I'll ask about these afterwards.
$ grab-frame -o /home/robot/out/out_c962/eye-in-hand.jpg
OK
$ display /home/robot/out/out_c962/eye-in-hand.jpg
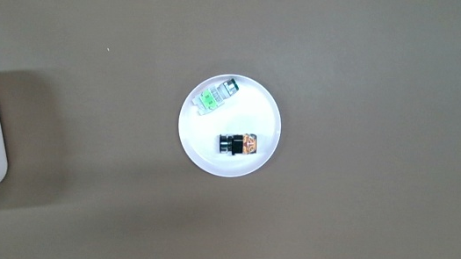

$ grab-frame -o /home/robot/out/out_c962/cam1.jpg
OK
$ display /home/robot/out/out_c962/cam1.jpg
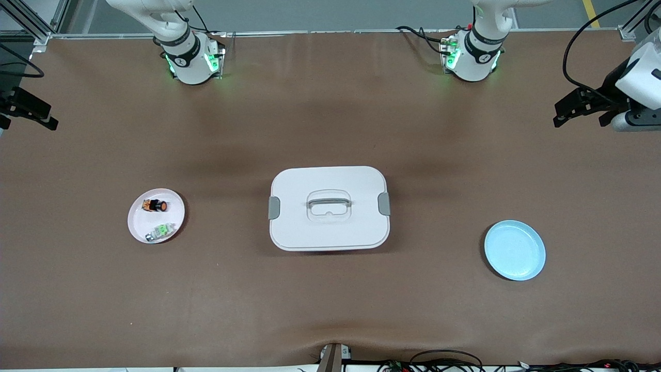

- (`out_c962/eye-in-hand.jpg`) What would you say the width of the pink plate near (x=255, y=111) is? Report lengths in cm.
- 18.5 cm.
